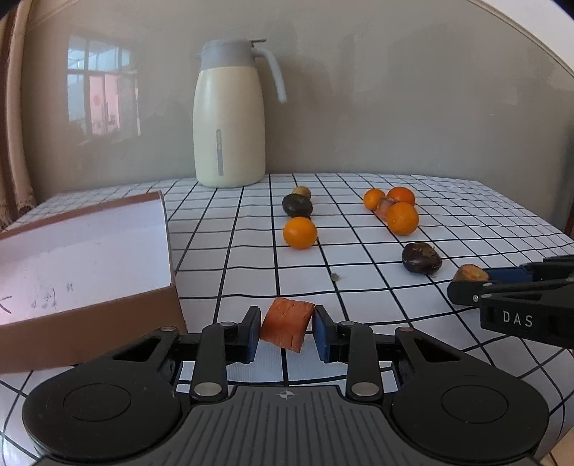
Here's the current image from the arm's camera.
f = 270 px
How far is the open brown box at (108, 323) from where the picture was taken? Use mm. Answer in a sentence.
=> The estimated depth of the open brown box at (108, 323) from the camera is 132 mm.
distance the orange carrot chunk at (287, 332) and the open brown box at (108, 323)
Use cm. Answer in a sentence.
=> From the orange carrot chunk at (287, 332) to the open brown box at (108, 323) it is 10.9 cm.
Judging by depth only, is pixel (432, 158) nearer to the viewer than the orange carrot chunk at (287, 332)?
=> no
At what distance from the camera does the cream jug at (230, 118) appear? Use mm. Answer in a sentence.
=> The cream jug at (230, 118) lies at roughly 402 mm from the camera.
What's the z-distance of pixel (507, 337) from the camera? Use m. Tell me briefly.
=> Pixel (507, 337) sits 0.152 m from the camera.
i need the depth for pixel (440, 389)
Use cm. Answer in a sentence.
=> Relative to the camera, pixel (440, 389) sits at a depth of 5.5 cm.
